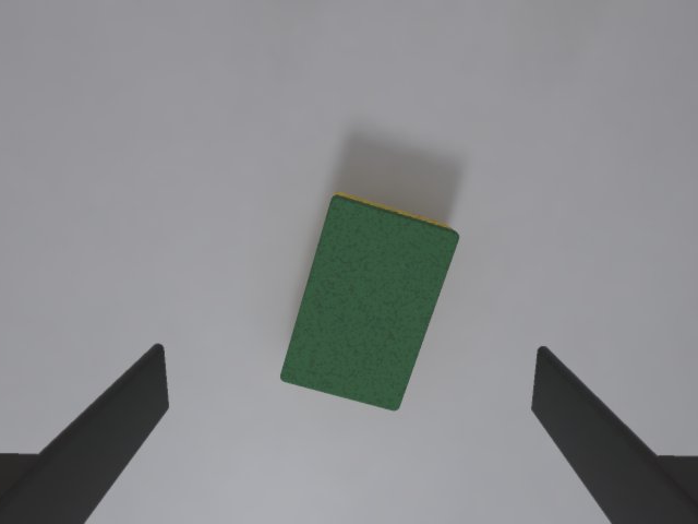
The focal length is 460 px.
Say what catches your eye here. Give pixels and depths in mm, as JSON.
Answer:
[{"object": "sponge", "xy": [368, 301], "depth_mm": 197}]

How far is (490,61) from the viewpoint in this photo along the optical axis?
20.0cm

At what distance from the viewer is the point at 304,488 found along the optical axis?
0.247 meters

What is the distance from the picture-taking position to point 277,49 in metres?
0.200

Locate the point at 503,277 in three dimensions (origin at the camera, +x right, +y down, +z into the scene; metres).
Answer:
(0.075, 0.008, 0.222)

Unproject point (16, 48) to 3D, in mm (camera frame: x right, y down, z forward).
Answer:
(-141, -91, 200)

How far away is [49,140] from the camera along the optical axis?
20.8 cm

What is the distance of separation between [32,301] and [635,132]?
292mm

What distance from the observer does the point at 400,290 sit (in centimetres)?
19.6

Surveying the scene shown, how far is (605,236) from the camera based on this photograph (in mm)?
217

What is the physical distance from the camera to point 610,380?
0.234 meters

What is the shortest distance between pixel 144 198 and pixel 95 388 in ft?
0.329

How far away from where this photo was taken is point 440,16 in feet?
0.645

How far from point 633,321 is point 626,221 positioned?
0.051 meters

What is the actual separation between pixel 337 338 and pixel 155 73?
5.47 inches
